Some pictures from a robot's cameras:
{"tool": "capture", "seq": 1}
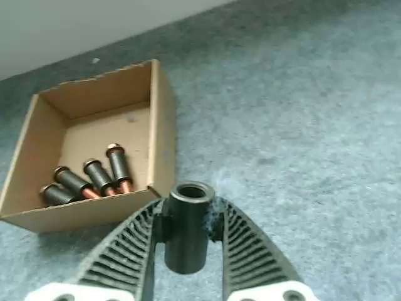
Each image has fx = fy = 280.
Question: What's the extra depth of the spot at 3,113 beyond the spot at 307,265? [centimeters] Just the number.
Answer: 21.1

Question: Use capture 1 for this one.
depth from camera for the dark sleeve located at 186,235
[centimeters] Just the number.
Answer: 11.0

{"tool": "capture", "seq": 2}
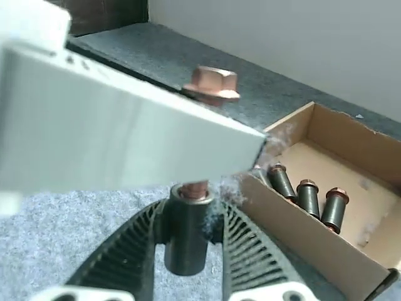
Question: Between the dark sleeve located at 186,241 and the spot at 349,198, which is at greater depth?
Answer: spot at 349,198

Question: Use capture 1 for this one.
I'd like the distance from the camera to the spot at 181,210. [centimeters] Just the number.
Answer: 10.7

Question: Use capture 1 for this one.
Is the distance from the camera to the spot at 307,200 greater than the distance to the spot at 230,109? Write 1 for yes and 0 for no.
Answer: 0

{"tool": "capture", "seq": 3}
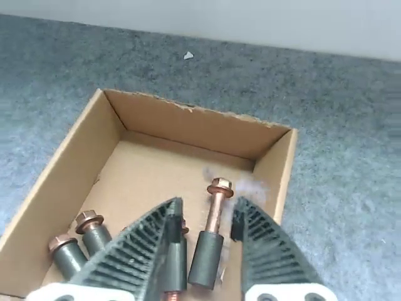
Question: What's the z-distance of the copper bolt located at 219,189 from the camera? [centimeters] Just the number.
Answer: 20.7

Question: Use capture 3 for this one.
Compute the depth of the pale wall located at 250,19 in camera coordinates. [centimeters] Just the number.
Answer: 28.9

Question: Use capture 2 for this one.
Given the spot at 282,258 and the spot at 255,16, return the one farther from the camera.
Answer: spot at 255,16

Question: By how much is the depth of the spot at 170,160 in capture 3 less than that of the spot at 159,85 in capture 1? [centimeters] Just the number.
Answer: 3.9

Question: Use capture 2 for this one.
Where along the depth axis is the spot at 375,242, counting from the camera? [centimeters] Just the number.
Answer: 23.6

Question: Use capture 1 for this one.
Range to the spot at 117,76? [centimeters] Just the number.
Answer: 30.9

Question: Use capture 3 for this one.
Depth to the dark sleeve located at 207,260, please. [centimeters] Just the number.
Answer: 18.3

